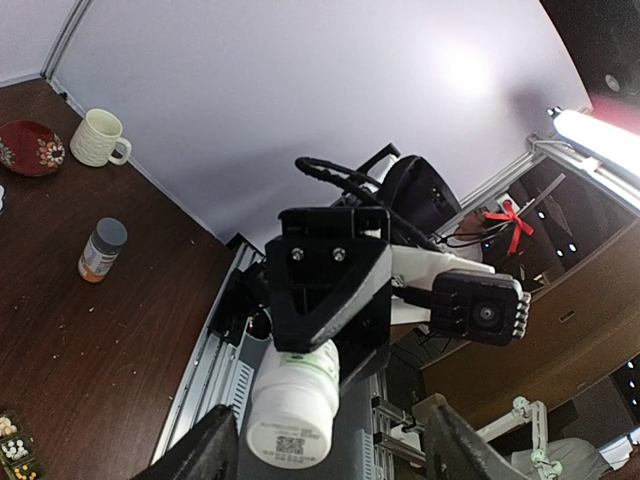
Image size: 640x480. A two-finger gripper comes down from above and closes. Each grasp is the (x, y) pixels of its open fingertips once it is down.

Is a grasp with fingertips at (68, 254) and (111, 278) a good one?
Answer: No

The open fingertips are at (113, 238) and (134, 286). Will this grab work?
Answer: No

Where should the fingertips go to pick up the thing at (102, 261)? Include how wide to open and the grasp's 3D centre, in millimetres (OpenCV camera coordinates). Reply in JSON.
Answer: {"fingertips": [[85, 232], [124, 256]], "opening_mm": 73, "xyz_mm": [-337, -9, 430]}

